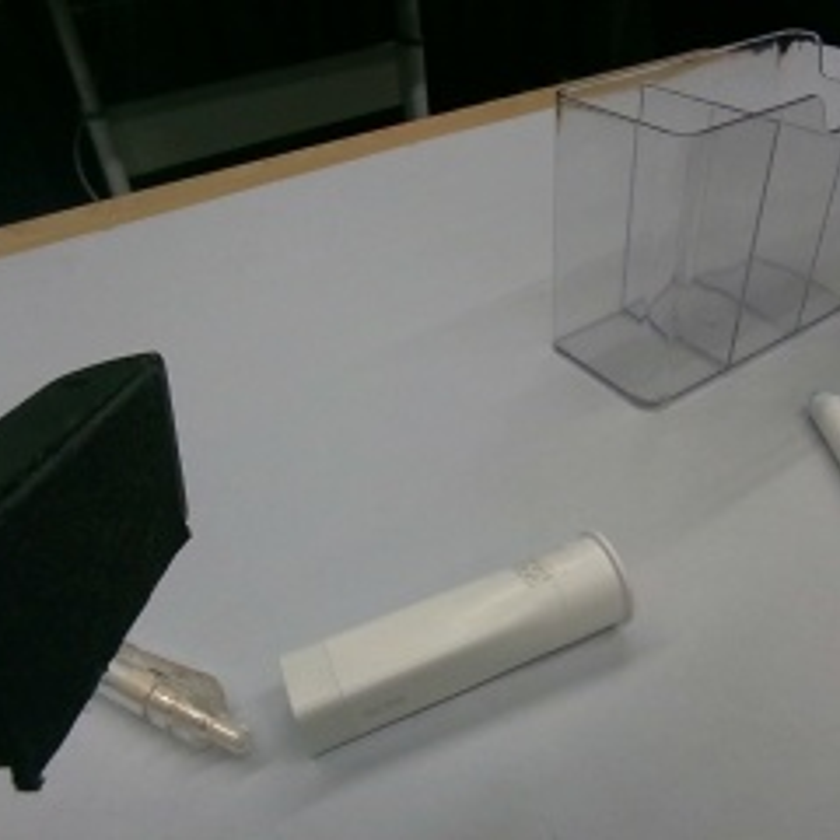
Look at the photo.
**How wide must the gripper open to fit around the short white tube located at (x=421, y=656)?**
about 2.3 cm

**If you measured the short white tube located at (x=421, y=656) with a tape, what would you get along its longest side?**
about 8.8 cm

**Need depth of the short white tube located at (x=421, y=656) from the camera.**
about 18.4 cm

